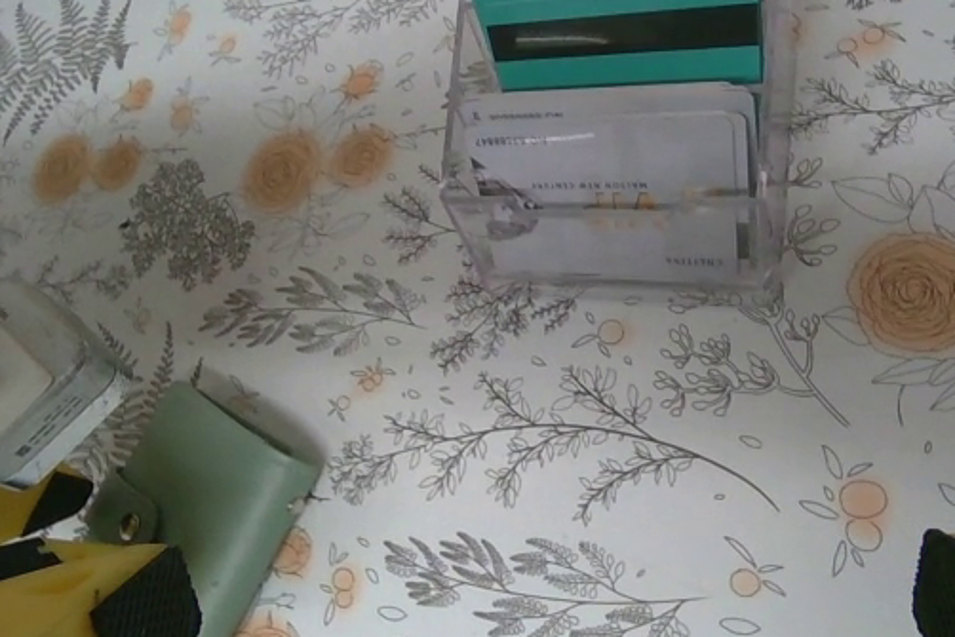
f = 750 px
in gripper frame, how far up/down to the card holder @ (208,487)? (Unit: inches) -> 4.3 inches down
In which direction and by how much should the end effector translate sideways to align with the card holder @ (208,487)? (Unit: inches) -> 4.9 inches to the left
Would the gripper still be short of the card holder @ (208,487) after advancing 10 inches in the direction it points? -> no
